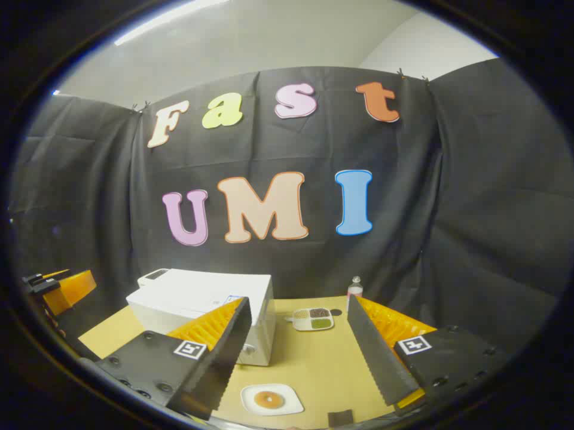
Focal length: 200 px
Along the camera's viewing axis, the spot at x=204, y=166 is 78.7 centimetres out.
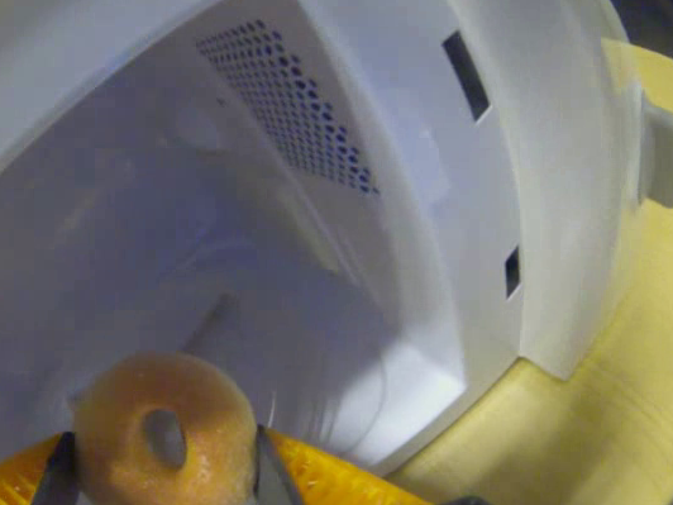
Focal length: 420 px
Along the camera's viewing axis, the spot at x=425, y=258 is 12.2 centimetres out.
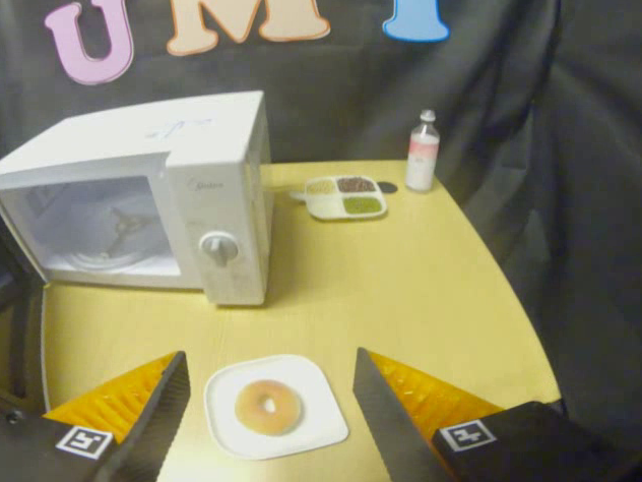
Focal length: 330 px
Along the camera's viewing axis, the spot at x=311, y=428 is 29.4 centimetres out.
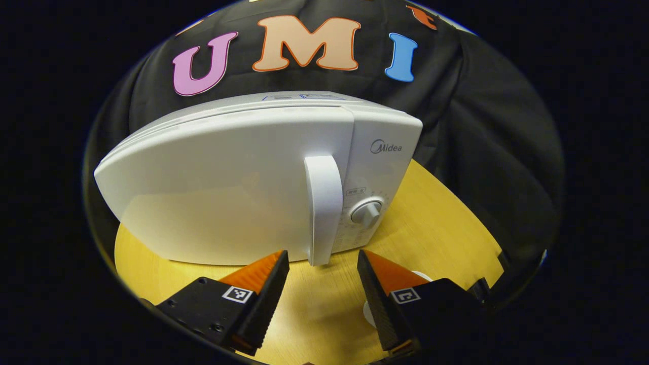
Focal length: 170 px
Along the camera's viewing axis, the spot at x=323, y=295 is 18.9 centimetres out.
